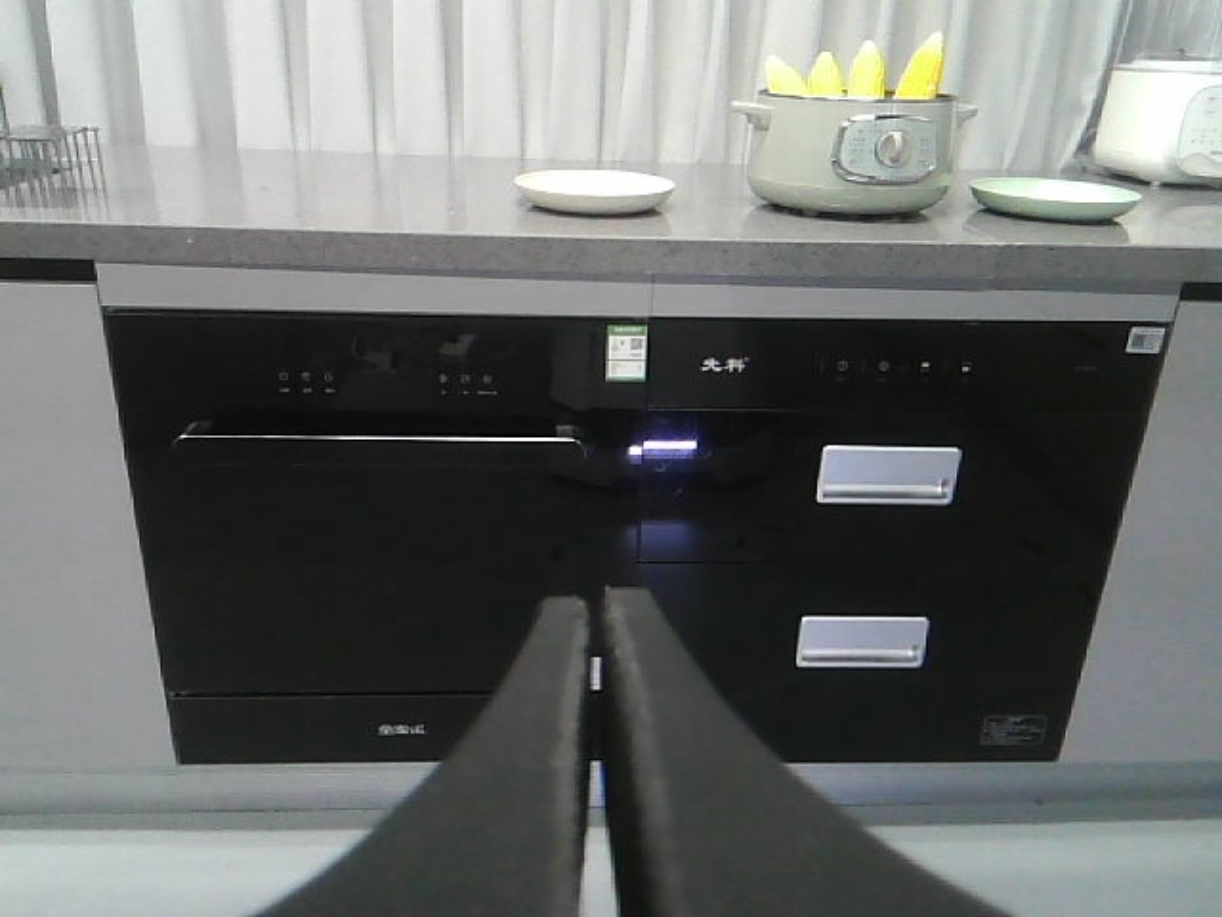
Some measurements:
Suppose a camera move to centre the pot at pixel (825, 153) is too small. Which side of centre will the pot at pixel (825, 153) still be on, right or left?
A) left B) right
B
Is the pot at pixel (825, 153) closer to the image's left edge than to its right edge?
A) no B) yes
A
